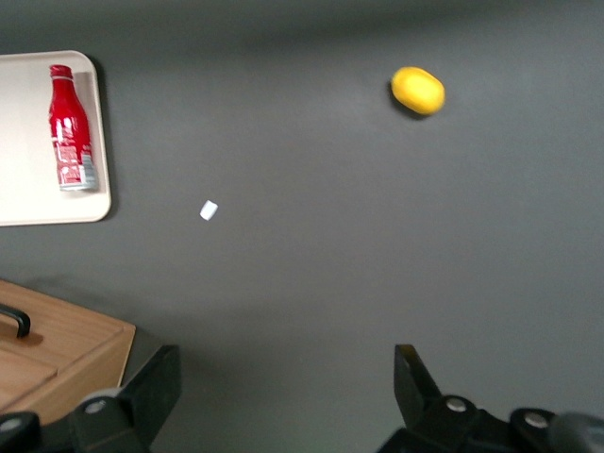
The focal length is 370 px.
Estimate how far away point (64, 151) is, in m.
0.548
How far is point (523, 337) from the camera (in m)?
0.602
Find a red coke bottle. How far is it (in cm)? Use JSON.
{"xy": [71, 130], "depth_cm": 55.1}
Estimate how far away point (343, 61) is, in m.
0.559
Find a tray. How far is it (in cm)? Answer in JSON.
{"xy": [28, 152], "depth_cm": 59.5}
